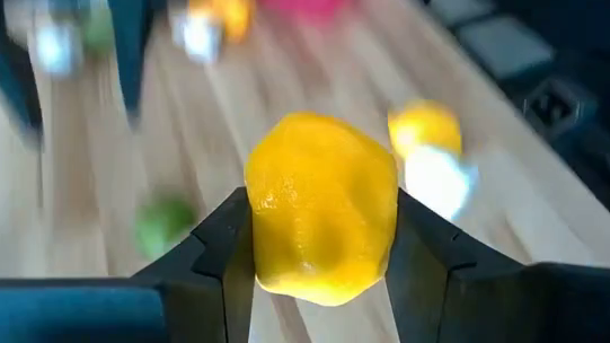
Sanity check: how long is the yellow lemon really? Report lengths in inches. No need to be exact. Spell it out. two inches
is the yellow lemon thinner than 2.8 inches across yes
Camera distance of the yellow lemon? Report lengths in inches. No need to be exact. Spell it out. three inches
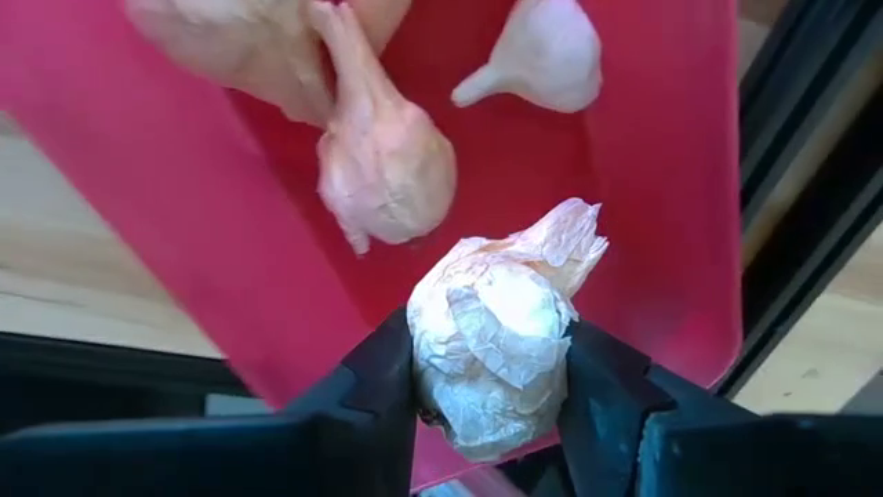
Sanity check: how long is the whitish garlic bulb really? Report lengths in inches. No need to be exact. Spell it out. two inches
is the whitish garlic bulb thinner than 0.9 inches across no
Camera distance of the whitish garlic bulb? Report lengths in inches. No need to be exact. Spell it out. three inches
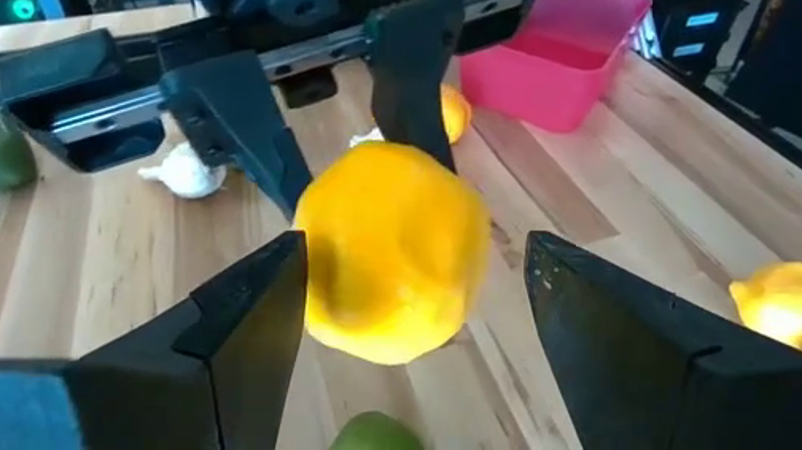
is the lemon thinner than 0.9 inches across no
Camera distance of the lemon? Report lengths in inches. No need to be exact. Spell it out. four inches
